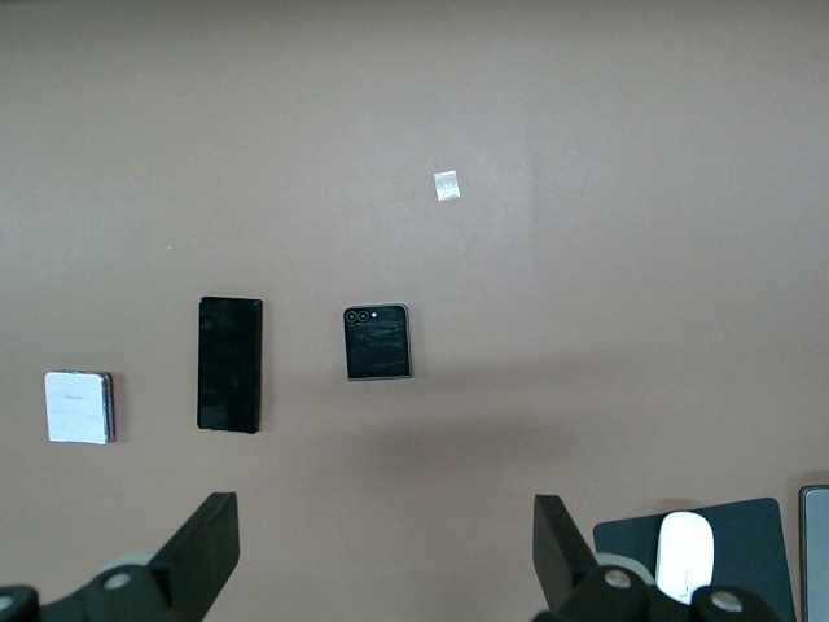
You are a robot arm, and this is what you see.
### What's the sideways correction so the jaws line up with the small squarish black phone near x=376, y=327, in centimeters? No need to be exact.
4 cm left

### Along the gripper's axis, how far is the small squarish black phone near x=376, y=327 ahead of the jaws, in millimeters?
about 407 mm

